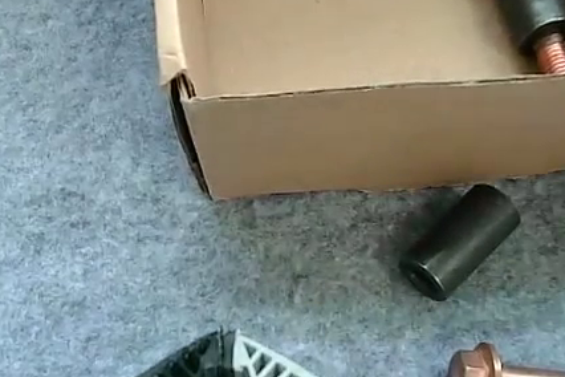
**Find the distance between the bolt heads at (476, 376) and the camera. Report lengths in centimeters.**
15.9 centimeters

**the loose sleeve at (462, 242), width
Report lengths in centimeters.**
1.7 centimeters

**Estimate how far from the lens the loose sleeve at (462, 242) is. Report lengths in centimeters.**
16.8 centimeters

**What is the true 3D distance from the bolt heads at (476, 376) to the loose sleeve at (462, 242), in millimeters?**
37 millimeters

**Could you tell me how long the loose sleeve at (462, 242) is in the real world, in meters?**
0.037 meters

